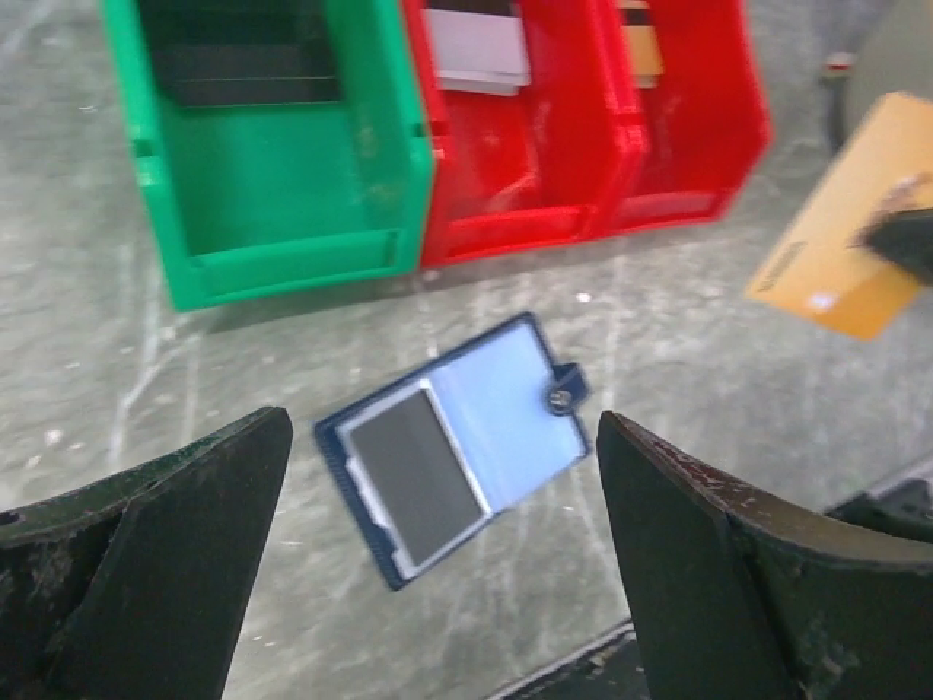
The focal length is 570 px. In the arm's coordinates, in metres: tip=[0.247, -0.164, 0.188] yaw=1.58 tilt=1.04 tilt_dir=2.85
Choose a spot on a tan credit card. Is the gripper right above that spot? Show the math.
Tan credit card: pixel (821, 276)
Spot straight below the gripper: (329, 417)
Gap right in the image ~ 0.145 m
Gap up in the image ~ 0.054 m
Image right, in the arm's axes = (cos(yaw), sin(yaw)) = (cos(1.58), sin(1.58)) = (-0.009, 1.000)
Image up, in the arm's axes = (-sin(yaw), cos(yaw)) = (-1.000, -0.009)
Move = gap right * image right + gap up * image up = 0.145 * (-0.009, 1.000) + 0.054 * (-1.000, -0.009) = (-0.055, 0.145) m
Goal = tip + move = (0.247, -0.164) + (-0.055, 0.145) = (0.192, -0.019) m
Distance to move = sqrt((-0.055)**2 + 0.145**2) = 0.155 m
Lined up (within 0.02 m)? 0.155 >= 0.02, so no
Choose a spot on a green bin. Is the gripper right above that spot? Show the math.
Green bin: pixel (273, 197)
Spot straight below the gripper: (329, 417)
Gap right in the image ~ -0.033 m
Gap up in the image ~ 0.117 m
Image right, in the arm's axes = (cos(yaw), sin(yaw)) = (cos(1.58), sin(1.58)) = (-0.009, 1.000)
Image up, in the arm's axes = (-sin(yaw), cos(yaw)) = (-1.000, -0.009)
Move = gap right * image right + gap up * image up = -0.033 * (-0.009, 1.000) + 0.117 * (-1.000, -0.009) = (-0.117, -0.034) m
Goal = tip + move = (0.247, -0.164) + (-0.117, -0.034) = (0.130, -0.198) m
Distance to move = sqrt((-0.117)**2 + (-0.034)**2) = 0.122 m
Lined up (within 0.02 m)? 0.122 >= 0.02, so no
